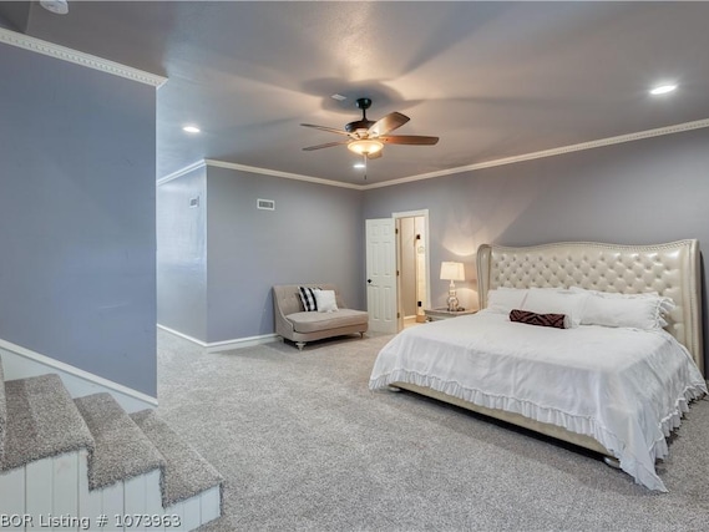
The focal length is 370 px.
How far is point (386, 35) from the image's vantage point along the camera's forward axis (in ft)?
7.55

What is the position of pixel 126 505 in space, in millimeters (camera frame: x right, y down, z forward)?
(-1121, 1175, 1828)

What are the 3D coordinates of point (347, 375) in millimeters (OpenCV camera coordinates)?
(-88, 1282, 4333)

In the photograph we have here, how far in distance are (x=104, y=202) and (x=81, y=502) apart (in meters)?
1.92

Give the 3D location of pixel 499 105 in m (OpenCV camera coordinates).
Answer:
(1.32, -1.47, 3.38)

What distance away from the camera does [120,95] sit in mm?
2805

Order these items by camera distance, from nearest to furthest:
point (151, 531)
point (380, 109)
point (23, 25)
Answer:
point (151, 531)
point (23, 25)
point (380, 109)

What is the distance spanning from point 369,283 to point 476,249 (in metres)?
2.27

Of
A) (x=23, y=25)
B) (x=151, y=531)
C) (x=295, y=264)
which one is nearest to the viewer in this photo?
(x=151, y=531)

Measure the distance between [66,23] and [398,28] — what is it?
78.8 inches

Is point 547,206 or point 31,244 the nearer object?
point 31,244

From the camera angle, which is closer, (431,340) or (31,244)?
(31,244)

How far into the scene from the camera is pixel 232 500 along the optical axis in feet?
7.03

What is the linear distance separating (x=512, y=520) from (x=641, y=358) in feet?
5.39

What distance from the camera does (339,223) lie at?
6998mm

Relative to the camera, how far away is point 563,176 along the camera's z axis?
473 centimetres

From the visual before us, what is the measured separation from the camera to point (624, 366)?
2.53 metres

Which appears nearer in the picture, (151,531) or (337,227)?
(151,531)

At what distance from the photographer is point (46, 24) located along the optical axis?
7.42ft

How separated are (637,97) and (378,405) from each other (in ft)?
11.8

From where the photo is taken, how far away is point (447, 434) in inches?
115

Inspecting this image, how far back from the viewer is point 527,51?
8.14ft

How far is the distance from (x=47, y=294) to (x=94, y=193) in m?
0.75
